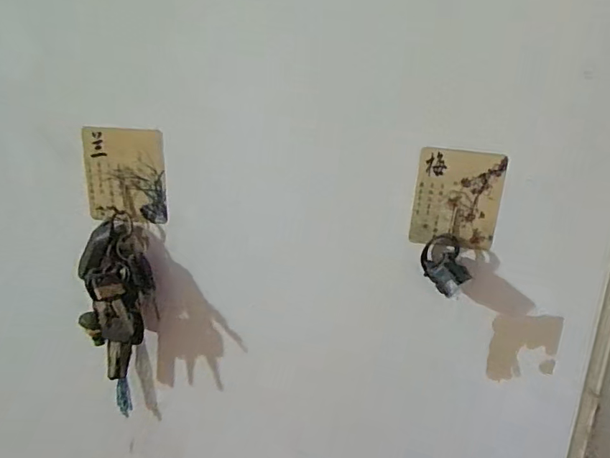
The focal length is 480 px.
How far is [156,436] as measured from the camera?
1.671 ft

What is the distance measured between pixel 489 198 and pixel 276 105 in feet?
0.709

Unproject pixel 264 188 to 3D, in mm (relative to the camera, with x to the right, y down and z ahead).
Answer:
(-40, -40, 487)

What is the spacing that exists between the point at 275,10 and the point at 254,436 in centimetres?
42.5

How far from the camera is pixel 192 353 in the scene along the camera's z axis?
1.571ft

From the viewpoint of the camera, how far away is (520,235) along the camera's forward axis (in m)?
0.472

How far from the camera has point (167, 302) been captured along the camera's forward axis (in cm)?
46.2

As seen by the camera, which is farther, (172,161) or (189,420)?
(189,420)

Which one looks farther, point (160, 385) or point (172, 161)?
point (160, 385)

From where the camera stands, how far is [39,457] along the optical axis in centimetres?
72.9

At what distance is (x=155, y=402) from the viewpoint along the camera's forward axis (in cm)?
50.1

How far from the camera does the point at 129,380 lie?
48.7 cm

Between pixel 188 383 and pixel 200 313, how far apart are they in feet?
0.265

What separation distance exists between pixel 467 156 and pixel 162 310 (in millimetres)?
313

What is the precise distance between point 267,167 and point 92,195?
0.538 feet

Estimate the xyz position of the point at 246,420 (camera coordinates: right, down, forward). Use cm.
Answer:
(-6.4, 20.7, 51.1)

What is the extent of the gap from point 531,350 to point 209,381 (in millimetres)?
318

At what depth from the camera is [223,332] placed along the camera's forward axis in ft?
1.565

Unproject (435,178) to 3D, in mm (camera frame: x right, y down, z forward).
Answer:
(113, -43, 417)

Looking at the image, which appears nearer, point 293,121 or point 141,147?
point 141,147

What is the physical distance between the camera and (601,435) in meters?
0.263
